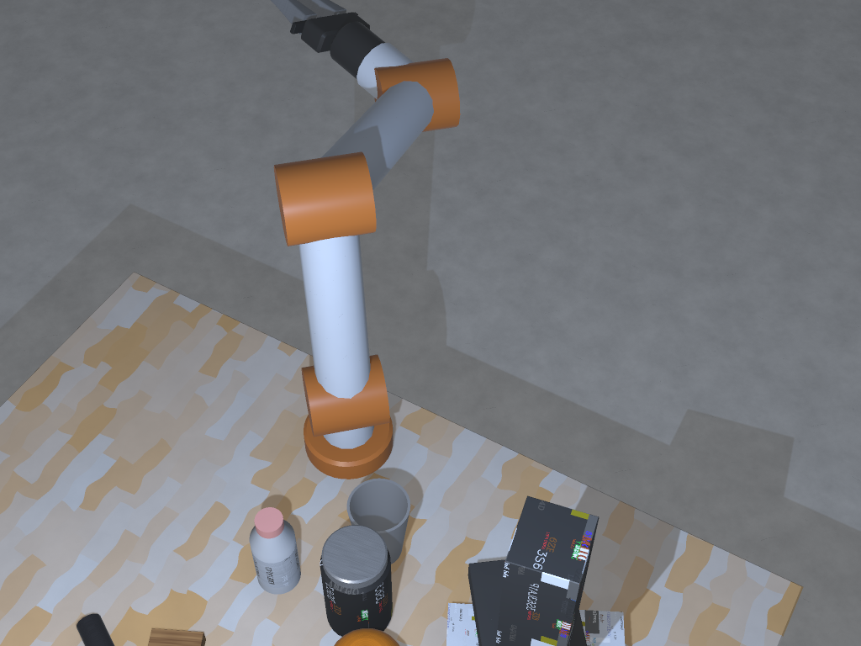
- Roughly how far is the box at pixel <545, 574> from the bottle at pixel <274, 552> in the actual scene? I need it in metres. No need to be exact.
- 0.3 m.
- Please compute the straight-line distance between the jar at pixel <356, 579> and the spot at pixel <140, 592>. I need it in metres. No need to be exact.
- 0.3 m.
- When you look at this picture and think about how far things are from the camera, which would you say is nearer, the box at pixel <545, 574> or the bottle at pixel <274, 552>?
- The box.
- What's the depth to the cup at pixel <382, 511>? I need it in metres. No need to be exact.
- 1.4 m.
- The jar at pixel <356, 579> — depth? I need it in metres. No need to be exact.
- 1.2 m.
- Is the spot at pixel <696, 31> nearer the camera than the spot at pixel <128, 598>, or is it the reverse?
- The spot at pixel <128, 598>.
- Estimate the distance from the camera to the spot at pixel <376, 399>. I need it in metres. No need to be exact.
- 1.3 m.
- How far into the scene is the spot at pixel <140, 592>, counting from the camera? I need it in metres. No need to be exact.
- 1.3 m.
